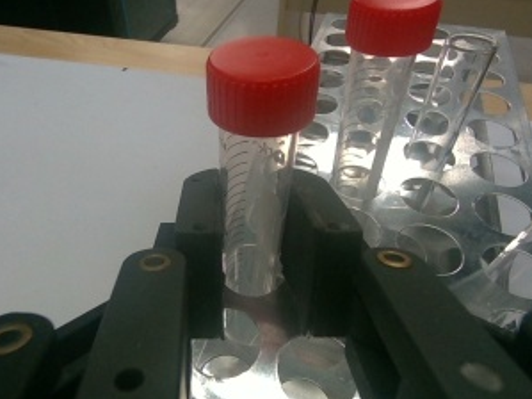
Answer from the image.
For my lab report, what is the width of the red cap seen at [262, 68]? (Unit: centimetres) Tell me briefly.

The physical width of the red cap seen at [262, 68] comes out to 1.9 centimetres.

